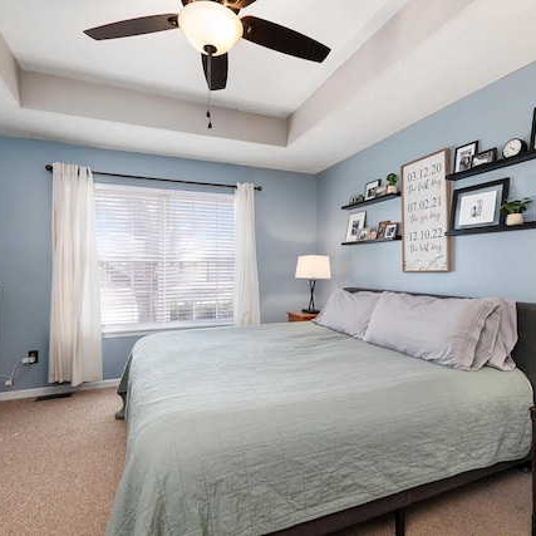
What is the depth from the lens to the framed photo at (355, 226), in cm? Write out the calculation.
Edge pixels: (358, 211), (353, 241)
True span parallel to the image plane ≈ 32.9 cm
Span in the image = √((358 - 353)² + (241 - 211)²) = 30 px
Focal length ≈ 350 px
Distance from the camera = focal length · true span / span in the image = 350 · 32.9 / 30 = 383.8 cm
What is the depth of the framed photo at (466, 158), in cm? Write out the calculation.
Edge pixels: (477, 141), (453, 172)
True span parallel to the image plane ≈ 29.1 cm
Span in the image = √((477 - 453)² + (172 - 141)²) = 39 px
Distance from the camera = focal length · true span / span in the image = 350 · 29.1 / 39 = 261.2 cm
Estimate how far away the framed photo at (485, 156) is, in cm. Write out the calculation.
Edge pixels: (471, 161), (497, 154)
True span parallel to the image plane ≈ 17.7 cm
Span in the image = √((497 - 471)² + (161 - 154)²) = 27 px
Distance from the camera = focal length · true span / span in the image = 350 · 17.7 / 27 = 229.4 cm
